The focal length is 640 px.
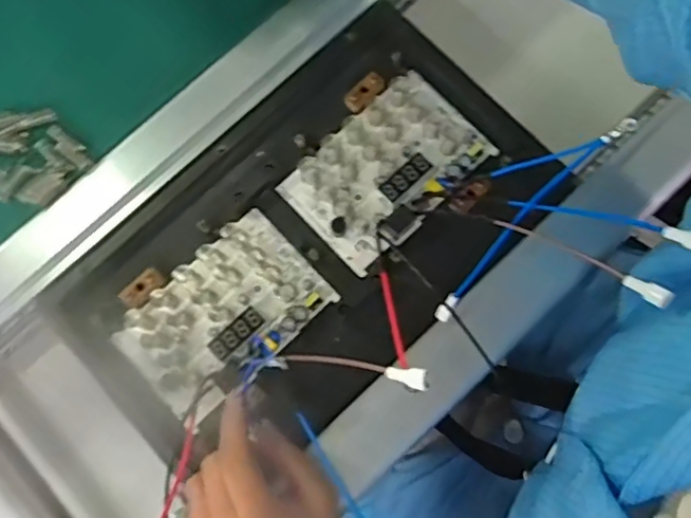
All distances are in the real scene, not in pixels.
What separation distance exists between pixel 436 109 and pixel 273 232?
0.15 metres

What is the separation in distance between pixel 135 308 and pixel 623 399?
31.3cm

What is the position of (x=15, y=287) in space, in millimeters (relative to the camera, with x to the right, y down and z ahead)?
(-236, 20, 461)

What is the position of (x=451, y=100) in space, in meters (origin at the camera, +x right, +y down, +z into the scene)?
(0.080, -0.118, 0.483)

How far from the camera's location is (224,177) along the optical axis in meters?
0.47

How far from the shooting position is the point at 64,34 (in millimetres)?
523

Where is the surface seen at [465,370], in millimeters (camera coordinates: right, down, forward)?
(81, 75, 435)

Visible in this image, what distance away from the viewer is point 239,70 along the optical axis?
19.93 inches

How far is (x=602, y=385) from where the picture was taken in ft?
1.22

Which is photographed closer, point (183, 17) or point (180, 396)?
point (180, 396)

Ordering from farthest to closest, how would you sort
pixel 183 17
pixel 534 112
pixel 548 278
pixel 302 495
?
pixel 534 112, pixel 183 17, pixel 548 278, pixel 302 495

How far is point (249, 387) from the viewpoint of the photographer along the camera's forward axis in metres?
0.44

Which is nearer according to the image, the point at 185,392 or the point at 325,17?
the point at 185,392

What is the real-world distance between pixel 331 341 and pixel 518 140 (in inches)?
7.83

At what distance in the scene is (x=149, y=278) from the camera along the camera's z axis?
0.45 m

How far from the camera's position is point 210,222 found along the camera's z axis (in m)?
0.46

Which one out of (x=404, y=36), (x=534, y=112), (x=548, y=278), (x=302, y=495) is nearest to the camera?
(x=302, y=495)

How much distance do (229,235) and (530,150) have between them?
0.738 feet

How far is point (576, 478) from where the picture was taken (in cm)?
33.6

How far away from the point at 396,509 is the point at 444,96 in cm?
38.5

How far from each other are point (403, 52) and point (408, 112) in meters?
0.05

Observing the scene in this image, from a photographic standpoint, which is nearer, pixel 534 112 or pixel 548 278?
pixel 548 278

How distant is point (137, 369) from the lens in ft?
1.44
